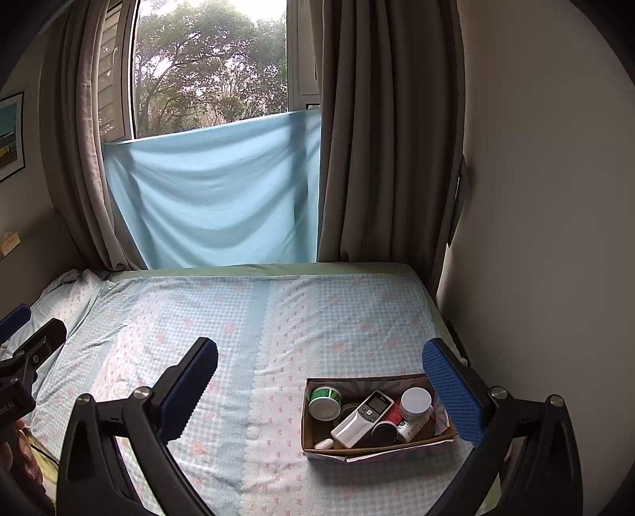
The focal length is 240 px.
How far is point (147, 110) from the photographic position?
2.656 feet

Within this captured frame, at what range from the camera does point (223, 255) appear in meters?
1.261

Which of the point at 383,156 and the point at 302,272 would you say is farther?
the point at 302,272

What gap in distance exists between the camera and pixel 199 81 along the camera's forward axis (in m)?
0.776

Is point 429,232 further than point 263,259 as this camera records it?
No

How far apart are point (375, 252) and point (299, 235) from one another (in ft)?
1.308

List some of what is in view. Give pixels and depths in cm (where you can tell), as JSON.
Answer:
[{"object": "dark-lidded jar", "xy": [384, 433], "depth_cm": 40.6}, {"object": "white remote", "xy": [363, 417], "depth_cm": 45.9}, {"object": "small bottle", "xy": [413, 429], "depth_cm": 42.6}, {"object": "wall", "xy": [548, 238]}, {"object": "green-labelled spool", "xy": [324, 400], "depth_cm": 46.5}, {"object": "small cardboard box", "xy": [369, 451], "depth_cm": 36.7}]

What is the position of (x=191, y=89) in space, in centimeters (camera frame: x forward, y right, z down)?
(79.4, -60.4, -86.7)

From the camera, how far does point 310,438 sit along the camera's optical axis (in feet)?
1.452

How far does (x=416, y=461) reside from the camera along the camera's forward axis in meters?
0.392

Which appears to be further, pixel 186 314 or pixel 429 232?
pixel 429 232

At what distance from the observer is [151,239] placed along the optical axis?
119.4 cm

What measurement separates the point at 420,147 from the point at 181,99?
1114 mm

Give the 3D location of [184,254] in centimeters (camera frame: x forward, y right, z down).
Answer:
(125.2, -77.2, -10.2)

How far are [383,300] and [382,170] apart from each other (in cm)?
49.0

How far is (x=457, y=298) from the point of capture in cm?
91.8

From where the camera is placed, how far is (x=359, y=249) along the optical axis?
1.057 meters

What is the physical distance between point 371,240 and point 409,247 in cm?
19.2
